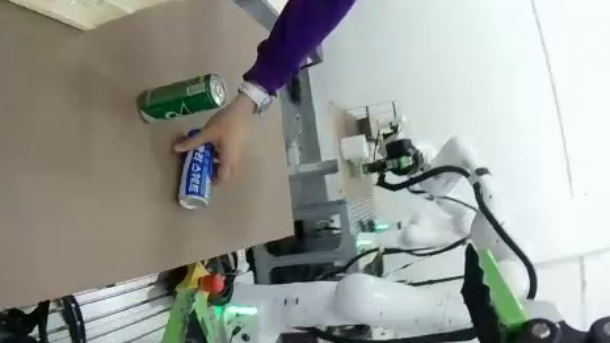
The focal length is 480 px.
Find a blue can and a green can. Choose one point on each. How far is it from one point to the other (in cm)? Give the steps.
Blue can: pixel (197, 167), depth: about 78.6 cm
Green can: pixel (197, 95), depth: about 67.4 cm
Offset across the image: about 11.4 cm
Depth offset = 78.6 - 67.4 = 11.2 cm
Total distance = sqrt(offset across the image^2 + depth offset^2) = sqrt(11.4^2 + 11.2^2) = 16.0 cm
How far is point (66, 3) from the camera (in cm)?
50.5
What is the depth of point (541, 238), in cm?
381.9
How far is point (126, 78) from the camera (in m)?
0.684
